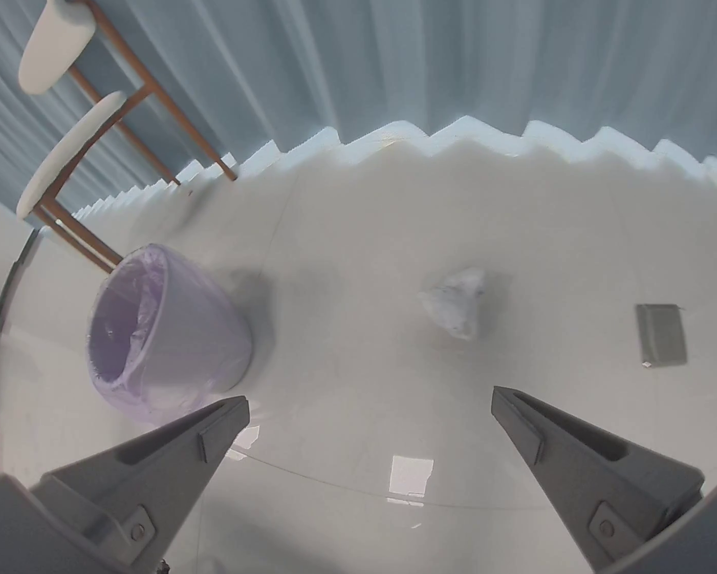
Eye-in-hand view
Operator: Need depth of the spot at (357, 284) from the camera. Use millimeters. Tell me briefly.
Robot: Depth: 511 millimeters.
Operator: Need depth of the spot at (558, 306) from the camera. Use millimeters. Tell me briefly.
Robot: Depth: 385 millimeters.
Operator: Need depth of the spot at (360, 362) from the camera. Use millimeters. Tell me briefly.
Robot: Depth: 447 millimeters.
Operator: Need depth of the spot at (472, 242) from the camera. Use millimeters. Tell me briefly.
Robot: Depth: 480 millimeters.
